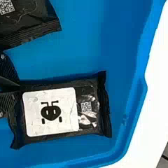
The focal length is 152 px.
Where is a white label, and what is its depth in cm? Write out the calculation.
Pixel: (66, 112)
Edges: (24, 114), (76, 109)
Apparent size = sqrt((76 - 24)**2 + (114 - 109)**2) = 52 px
Actual size ~ 6.3 cm
Depth = focal length * actual size / apparent size = 152 * 6.3 / 52 = 18.4 cm
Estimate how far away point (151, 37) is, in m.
0.14
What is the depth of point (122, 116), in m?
0.18
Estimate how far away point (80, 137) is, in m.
0.22
